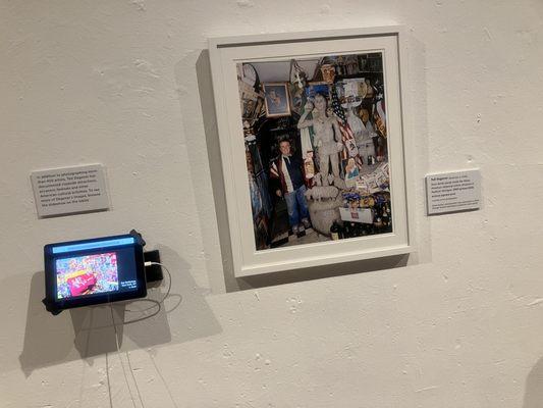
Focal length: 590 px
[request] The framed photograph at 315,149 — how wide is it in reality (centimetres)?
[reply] 40
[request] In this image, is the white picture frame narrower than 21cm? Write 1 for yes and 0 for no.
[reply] 0
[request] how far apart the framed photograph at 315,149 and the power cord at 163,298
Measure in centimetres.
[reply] 46
